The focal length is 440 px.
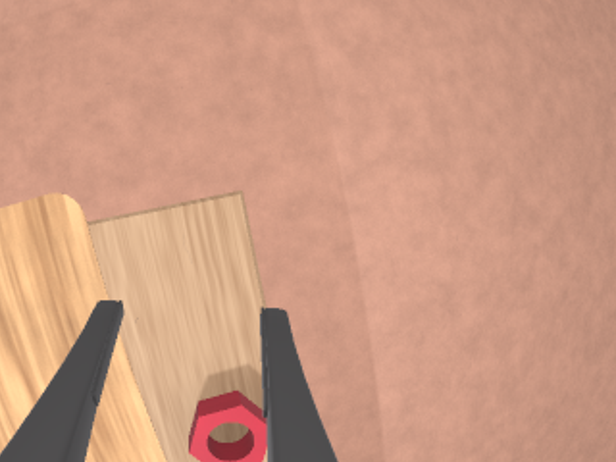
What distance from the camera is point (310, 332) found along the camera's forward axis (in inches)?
37.15

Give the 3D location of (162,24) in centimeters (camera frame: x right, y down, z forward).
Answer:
(-30.1, -44.2, 83.4)

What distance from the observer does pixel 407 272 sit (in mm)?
996

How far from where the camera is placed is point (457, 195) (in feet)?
3.36

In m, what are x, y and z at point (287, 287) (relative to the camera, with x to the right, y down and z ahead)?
(-0.041, 0.119, 0.926)

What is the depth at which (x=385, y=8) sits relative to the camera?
963 mm

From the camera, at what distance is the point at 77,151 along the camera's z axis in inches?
31.61

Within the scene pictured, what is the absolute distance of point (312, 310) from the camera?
94.2 centimetres

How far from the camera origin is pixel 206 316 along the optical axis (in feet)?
0.73

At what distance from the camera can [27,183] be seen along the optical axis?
2.551 ft

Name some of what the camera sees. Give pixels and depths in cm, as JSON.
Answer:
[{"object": "nut", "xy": [228, 451], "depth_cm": 21.8}]
